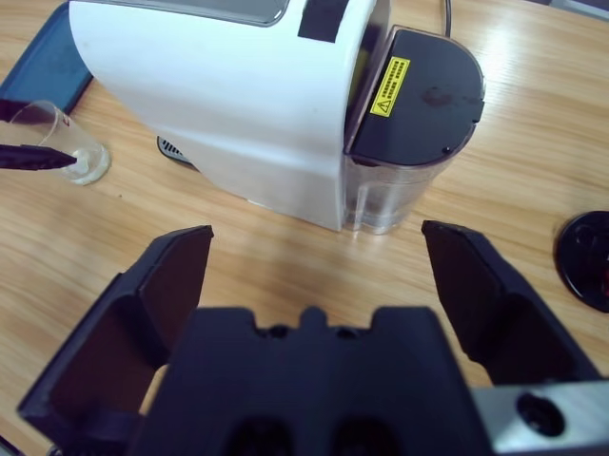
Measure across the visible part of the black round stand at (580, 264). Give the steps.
True size: about 9.4 cm
Opposite edges: (580, 214), (580, 300)
Apparent size = 300 - 214 = 86 px
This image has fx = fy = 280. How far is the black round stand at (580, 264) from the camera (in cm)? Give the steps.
Distance from the camera = focal length * true size / apparent size = 280 * 9.4 / 86 = 30.6 cm
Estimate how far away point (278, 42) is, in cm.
14.2
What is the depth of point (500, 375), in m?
0.08
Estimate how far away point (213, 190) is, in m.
0.37
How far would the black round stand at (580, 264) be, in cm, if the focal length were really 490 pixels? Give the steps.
Distance from the camera = focal length * true size / apparent size = 490 * 9.4 / 86 = 53.6 cm
